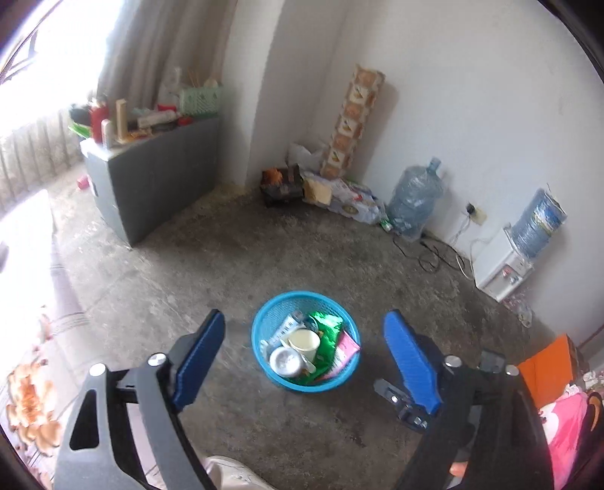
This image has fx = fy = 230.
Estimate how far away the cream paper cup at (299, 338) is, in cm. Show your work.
Actual size ~ 7.6 cm
Edges: (289, 332), (317, 350)
Apparent size = sqrt((317 - 289)**2 + (350 - 332)**2) = 33 px
Depth = focal length * actual size / apparent size = 230 * 7.6 / 33 = 53.0 cm
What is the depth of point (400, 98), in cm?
101.8
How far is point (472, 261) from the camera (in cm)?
132.2
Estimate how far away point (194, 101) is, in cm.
74.3
